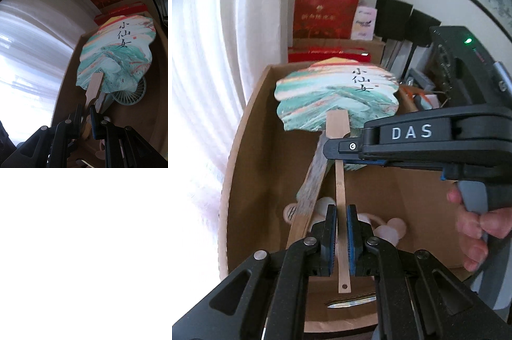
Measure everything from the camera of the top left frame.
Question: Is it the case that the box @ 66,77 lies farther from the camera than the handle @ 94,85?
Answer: Yes

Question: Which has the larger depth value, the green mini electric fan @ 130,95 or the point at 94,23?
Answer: The point at 94,23

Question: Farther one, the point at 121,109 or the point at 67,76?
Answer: The point at 67,76

